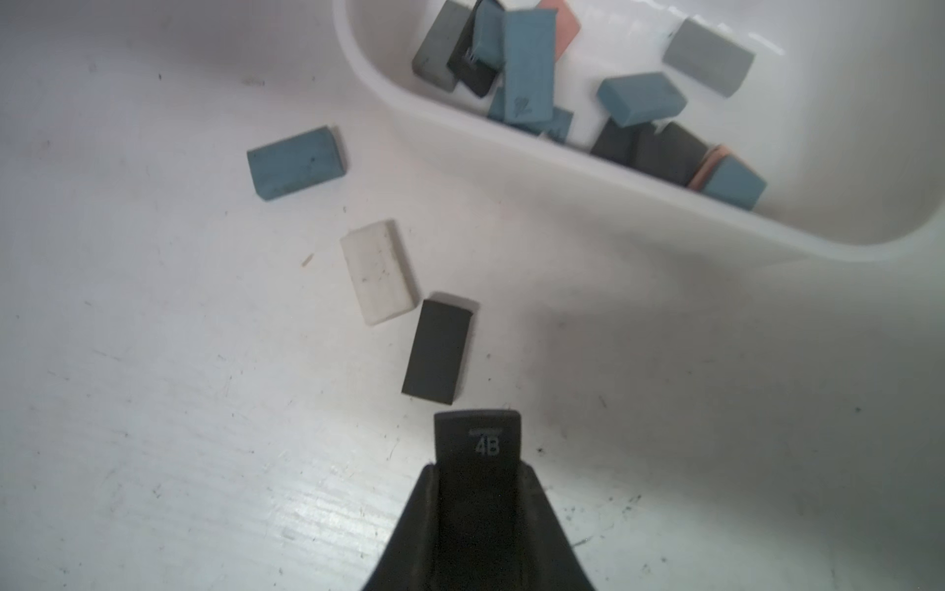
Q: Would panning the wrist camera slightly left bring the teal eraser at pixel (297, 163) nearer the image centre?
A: yes
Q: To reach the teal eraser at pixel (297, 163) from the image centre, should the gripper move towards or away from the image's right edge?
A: away from
